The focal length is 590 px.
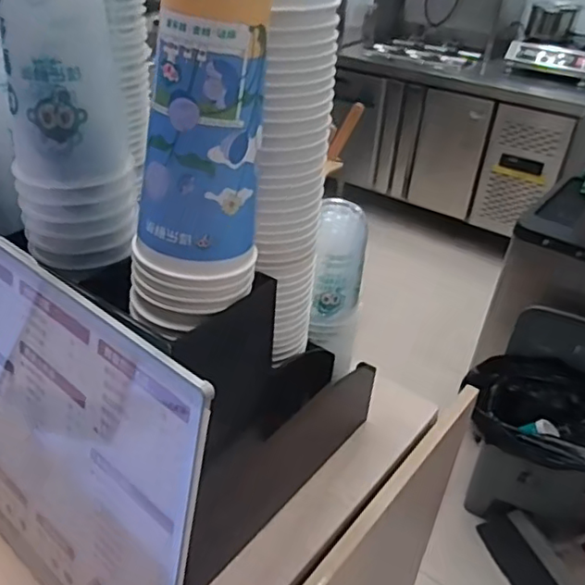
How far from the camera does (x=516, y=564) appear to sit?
143.7 cm

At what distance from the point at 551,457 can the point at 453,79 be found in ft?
5.46

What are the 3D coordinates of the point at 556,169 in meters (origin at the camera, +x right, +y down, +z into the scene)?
(0.919, -0.427, 2.145)

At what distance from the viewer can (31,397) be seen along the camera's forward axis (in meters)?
0.46

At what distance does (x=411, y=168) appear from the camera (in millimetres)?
2500

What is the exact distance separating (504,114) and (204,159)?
2093mm

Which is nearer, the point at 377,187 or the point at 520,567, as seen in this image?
the point at 520,567

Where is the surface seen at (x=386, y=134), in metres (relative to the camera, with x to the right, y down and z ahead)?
(0.384, -0.654, 2.502)

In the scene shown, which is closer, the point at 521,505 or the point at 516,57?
the point at 521,505

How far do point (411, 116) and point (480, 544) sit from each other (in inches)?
63.56

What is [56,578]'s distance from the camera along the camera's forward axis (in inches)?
19.39

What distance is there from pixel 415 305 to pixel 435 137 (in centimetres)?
70.1

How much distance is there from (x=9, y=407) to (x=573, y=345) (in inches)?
51.93

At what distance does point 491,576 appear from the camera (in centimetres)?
146.3

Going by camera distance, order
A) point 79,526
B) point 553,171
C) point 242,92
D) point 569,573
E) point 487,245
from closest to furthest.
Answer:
point 242,92
point 79,526
point 569,573
point 553,171
point 487,245

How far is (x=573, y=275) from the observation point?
141.4 centimetres

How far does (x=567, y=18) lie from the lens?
224.1cm

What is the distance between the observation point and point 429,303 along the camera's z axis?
8.286 ft

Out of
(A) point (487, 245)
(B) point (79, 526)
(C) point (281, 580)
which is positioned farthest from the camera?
(A) point (487, 245)

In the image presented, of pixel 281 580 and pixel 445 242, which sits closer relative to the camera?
pixel 281 580

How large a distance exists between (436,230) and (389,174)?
12.29 inches

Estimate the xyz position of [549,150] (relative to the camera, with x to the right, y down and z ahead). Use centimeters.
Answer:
(89.4, -49.5, 214.6)

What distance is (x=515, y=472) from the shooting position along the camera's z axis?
144.3cm
